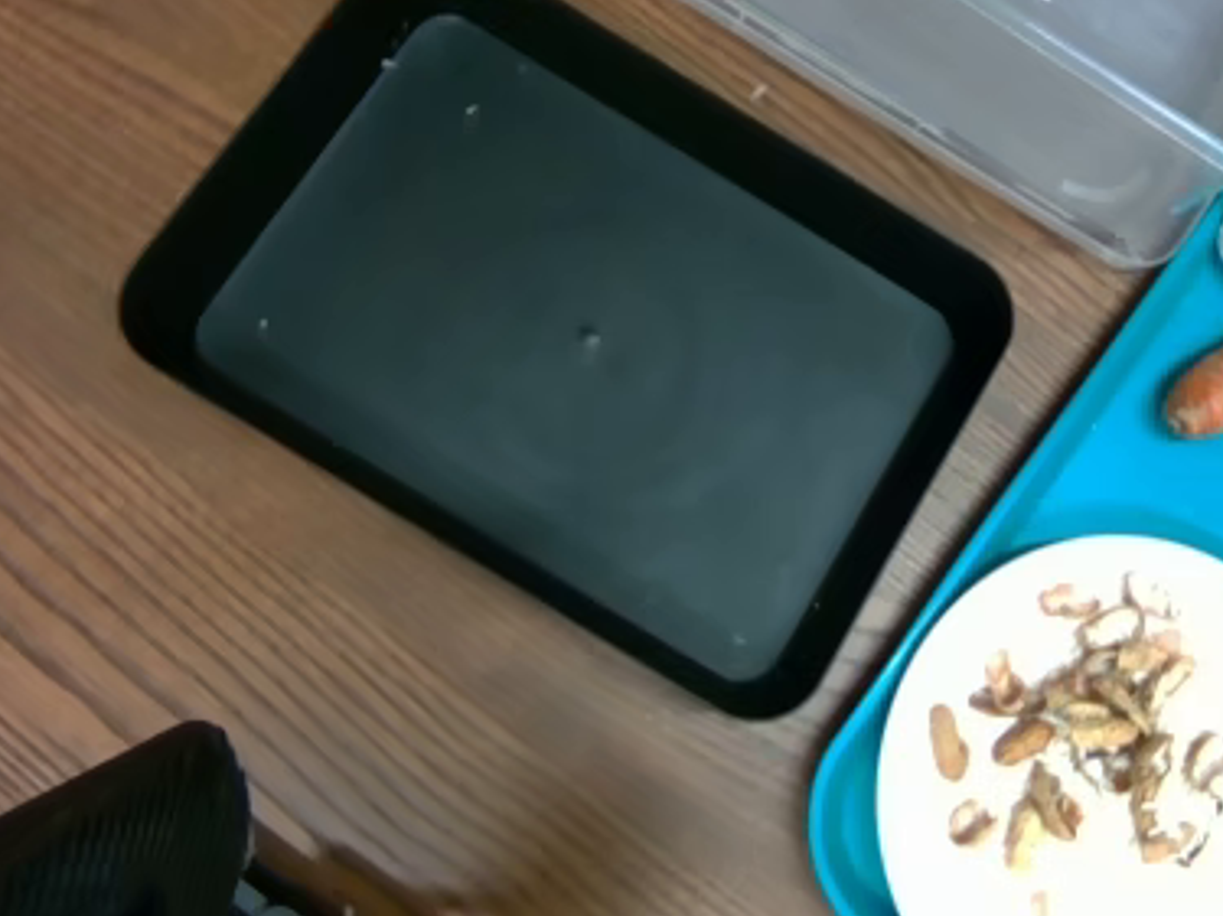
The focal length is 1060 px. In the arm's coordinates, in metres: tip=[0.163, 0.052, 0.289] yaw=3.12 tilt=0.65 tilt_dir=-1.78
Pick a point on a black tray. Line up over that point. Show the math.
Black tray: at (507, 275)
Going straight down, the gripper lands at: (628, 649)
Gap right in the image ≈ -0.050 m
Gap up in the image ≈ 0.137 m
Image right, in the arm's axes = (cos(yaw), sin(yaw)) = (cos(3.12), sin(3.12)) = (-1.000, 0.022)
Image up, in the arm's axes = (-sin(yaw), cos(yaw)) = (-0.022, -1.000)
Move = gap right * image right + gap up * image up = -0.050 * (-1.000, 0.022) + 0.137 * (-0.022, -1.000) = (0.047, -0.138) m
Goal = tip + move = (0.163, 0.052) + (0.047, -0.138) = (0.210, -0.086) m
Length of the move = sqrt(0.047^2 + (-0.138)^2) = 0.146 m
Already lined up (within 0.02 m)? 0.146 >= 0.02, so no
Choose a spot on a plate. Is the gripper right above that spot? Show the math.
Plate: at (1159, 914)
Going straight down, the gripper lands at: (628, 649)
Gap right in the image ≈ 0.195 m
Gap up in the image ≈ -0.093 m
Image right, in the arm's axes = (cos(yaw), sin(yaw)) = (cos(3.12), sin(3.12)) = (-1.000, 0.022)
Image up, in the arm's axes = (-sin(yaw), cos(yaw)) = (-0.022, -1.000)
Move = gap right * image right + gap up * image up = 0.195 * (-1.000, 0.022) + (-0.093) * (-0.022, -1.000) = (-0.193, 0.097) m
Goal = tip + move = (0.163, 0.052) + (-0.193, 0.097) = (-0.030, 0.149) m
Length of the move = sqrt((-0.193)^2 + 0.097^2) = 0.216 m
Lined up (within 0.02 m)? 0.216 >= 0.02, so no
